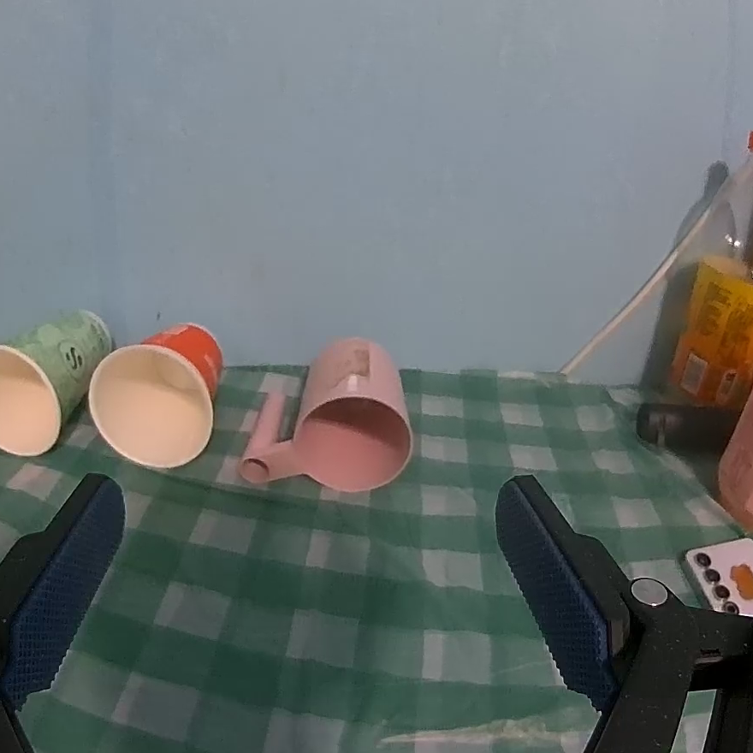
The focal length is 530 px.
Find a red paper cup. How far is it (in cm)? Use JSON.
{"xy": [154, 392], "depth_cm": 36.4}
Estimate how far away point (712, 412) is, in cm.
36.0
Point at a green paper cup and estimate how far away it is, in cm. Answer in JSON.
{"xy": [21, 388], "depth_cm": 37.3}
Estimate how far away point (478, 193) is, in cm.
40.4
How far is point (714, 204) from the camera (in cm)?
38.0
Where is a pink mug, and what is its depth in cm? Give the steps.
Pixel: (354, 438)
Endpoints: (323, 484), (335, 342)
Apparent span = √((335 − 323)² + (484 − 342)²) = 143 px
True span ≈ 10.1 cm
Distance = focal length × true span / apparent span = 530 × 10.1 / 143 = 37.4 cm
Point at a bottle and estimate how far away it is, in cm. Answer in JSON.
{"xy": [734, 292], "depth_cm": 33.6}
